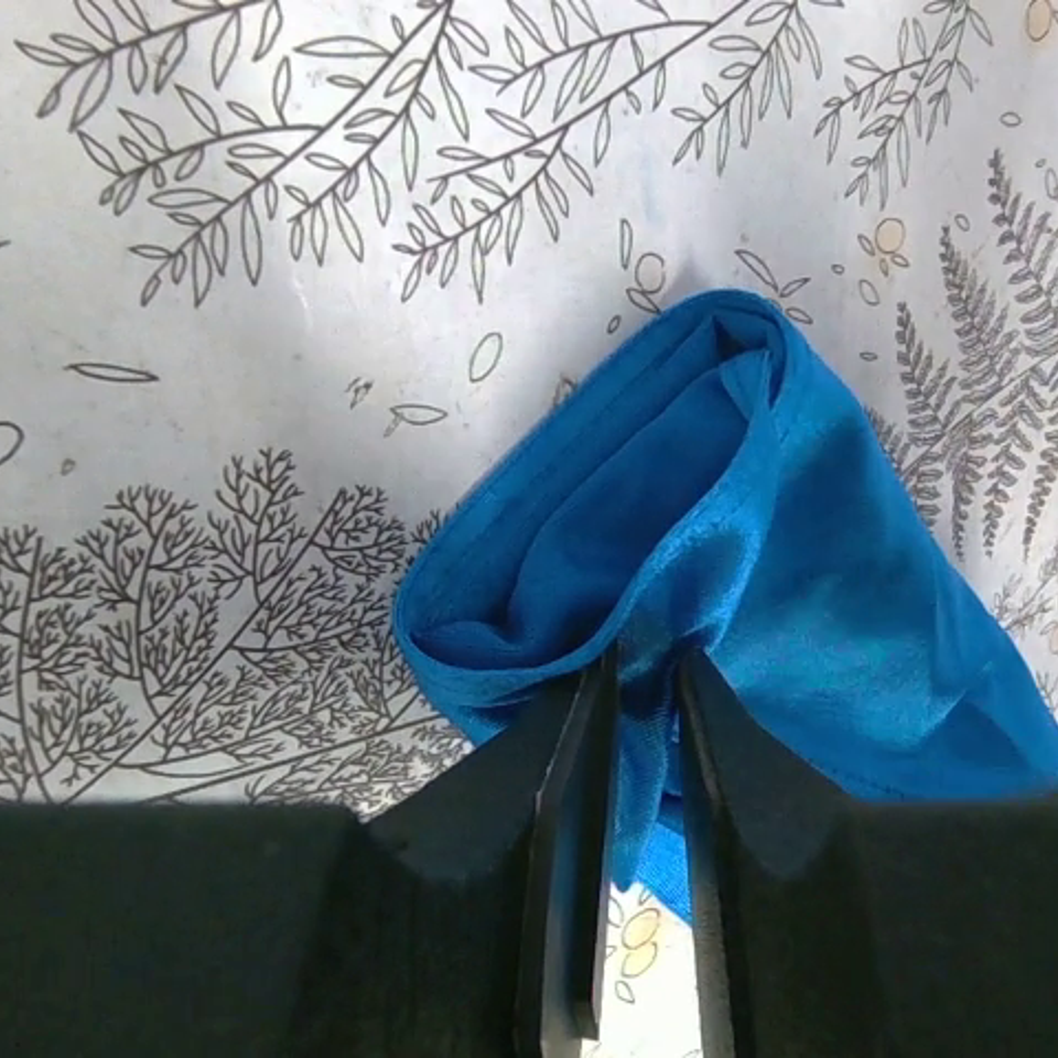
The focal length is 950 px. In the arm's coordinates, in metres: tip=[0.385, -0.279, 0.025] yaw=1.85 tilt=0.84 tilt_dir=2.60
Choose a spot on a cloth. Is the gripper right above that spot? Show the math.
Cloth: pixel (748, 519)
Spot straight below the gripper: (594, 632)
Gap right in the image ≈ 0.012 m
Gap up in the image ≈ 0.024 m
Image right, in the arm's axes = (cos(yaw), sin(yaw)) = (cos(1.85), sin(1.85)) = (-0.276, 0.961)
Image up, in the arm's axes = (-sin(yaw), cos(yaw)) = (-0.961, -0.276)
Move = gap right · image right + gap up · image up = 0.012 · (-0.276, 0.961) + 0.024 · (-0.961, -0.276) = (-0.026, 0.005) m
New position = tip + move = (0.385, -0.279) + (-0.026, 0.005) = (0.359, -0.274) m
Length of the move = √((-0.026)² + 0.005²) = 0.026 m
Lined up (within 0.02 m)? 0.026 ≥ 0.02, so no
